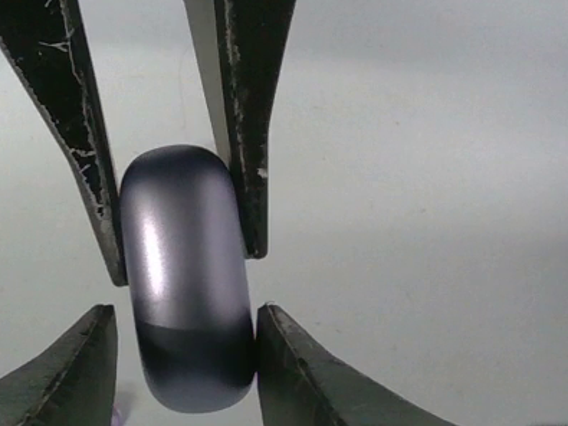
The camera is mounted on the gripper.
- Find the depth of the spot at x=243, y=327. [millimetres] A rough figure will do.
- 135 mm
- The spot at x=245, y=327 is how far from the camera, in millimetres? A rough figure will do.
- 135 mm
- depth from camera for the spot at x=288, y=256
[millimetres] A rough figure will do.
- 470 mm
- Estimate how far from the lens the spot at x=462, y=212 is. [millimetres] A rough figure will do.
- 517 mm
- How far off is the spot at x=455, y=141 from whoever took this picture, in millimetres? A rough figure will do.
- 537 mm
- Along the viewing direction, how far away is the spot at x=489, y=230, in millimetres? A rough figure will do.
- 518 mm
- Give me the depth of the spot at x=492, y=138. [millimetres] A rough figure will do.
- 547 mm
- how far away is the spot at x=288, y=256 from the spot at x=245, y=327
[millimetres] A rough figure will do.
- 335 mm
